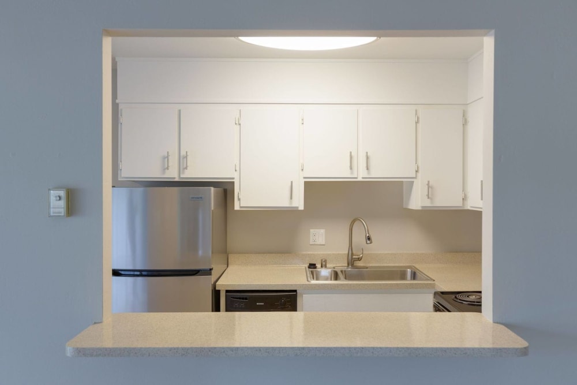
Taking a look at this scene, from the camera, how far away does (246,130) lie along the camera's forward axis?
308cm

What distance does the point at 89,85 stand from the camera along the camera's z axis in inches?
58.1

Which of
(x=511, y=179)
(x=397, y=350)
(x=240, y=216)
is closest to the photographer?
(x=397, y=350)

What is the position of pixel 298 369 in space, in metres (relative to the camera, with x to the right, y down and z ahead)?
(0.03, 0.59, 1.48)

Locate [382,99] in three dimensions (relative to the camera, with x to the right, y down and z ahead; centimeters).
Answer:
(65, -65, 310)

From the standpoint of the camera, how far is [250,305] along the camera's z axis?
2.80 m

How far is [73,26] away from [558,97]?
163 centimetres

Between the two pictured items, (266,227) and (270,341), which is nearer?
(270,341)

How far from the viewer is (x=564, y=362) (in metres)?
1.48

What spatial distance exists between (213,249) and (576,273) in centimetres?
197

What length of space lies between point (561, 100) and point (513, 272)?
0.59 metres

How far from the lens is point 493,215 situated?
1479mm

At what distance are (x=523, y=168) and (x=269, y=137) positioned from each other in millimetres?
1871

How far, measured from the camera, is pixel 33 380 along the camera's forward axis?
150cm

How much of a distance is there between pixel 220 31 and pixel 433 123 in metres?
2.05

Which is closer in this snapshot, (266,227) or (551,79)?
(551,79)

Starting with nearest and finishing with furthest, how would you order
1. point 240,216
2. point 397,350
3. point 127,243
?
point 397,350 → point 127,243 → point 240,216

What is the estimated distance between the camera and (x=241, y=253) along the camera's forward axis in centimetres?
350

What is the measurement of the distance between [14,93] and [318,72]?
2.02 m

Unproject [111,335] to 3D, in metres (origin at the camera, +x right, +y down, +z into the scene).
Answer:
(-0.54, 0.44, 1.37)

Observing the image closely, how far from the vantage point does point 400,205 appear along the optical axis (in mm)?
3521

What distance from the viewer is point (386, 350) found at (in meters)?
1.25

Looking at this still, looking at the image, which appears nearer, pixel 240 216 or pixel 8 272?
pixel 8 272
